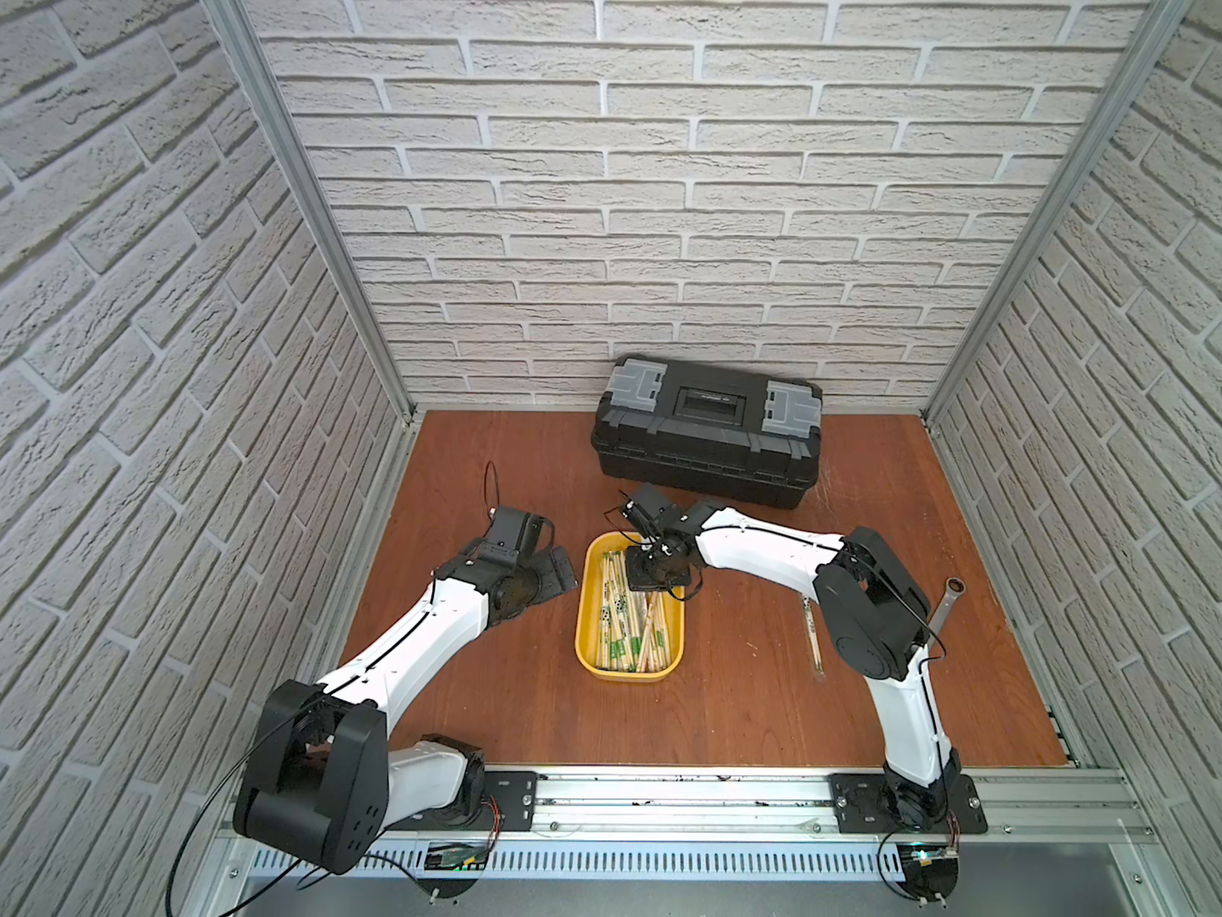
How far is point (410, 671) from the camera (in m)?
0.481
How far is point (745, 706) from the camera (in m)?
0.844
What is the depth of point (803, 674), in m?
0.873
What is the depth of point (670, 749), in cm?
80.4
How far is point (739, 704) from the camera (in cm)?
84.6
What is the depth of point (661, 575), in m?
0.821
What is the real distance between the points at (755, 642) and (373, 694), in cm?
62.1
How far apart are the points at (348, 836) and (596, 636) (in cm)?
50.8
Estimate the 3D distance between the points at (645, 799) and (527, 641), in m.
0.294
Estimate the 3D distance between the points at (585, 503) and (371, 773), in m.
0.690
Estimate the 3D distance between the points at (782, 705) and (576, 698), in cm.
31.5
